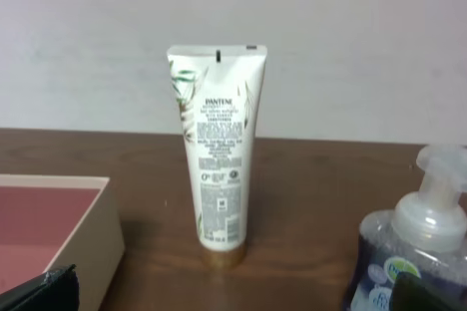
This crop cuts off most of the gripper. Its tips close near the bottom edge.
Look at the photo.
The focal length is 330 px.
Estimate the sideways and vertical offset of the tube at (217, 71) from the gripper's line of sight.

Left by 0.4 in, then up by 1.7 in

Along the gripper's pointing direction, how far is the fingertip plane from the soap box at (6, 225)?

8.4 in

In the approach direction, what's the distance between the fingertips and the bottle at (414, 240)?

4.1 in

Is it a move to the right to line the TCP up with the soap box at (6, 225)? (yes/no)

No

How far must the arm move sideways so the gripper is aligned with the bottle at (414, 240)?

Right by 4.7 in

Determine if the end effector, advanced 4 in along its pointing direction, would still be short of the tube at (217, 71). (yes/no)

Yes

